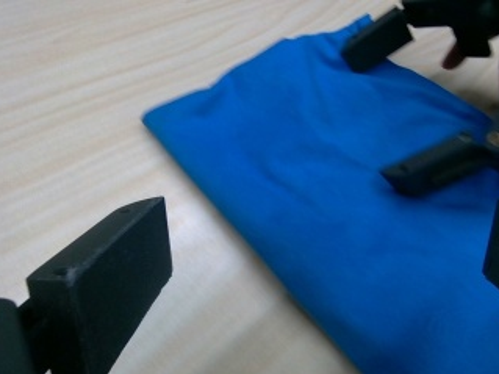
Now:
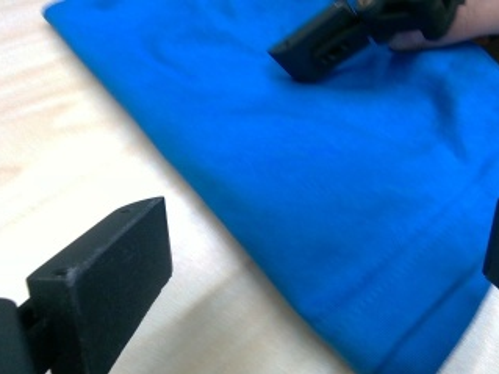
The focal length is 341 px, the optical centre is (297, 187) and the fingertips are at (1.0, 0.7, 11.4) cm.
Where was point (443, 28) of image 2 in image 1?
out of view
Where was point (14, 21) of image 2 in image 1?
[110, 122]
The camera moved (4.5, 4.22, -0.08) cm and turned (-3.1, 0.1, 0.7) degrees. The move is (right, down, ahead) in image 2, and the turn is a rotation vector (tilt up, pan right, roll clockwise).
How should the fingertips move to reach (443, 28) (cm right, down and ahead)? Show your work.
Match in image 1: out of view, so can't triangulate
Estimated depth ~ 12.1 cm
Right of the camera = (x - centre x) * depth / focal length = (443 - 297) * 12.1 / 341 = 5.2 cm
Down from the camera = (y - centre y) * depth / focal length = (28 - 187) * 12.1 / 341 = -5.6 cm
Offset = (right, down, depth) - fingertips = (5.2, -5.6, 12.1) - (1.0, 0.7, 11.4) = (4.2, -6.3, 0.7) cm
Between the fingers? no
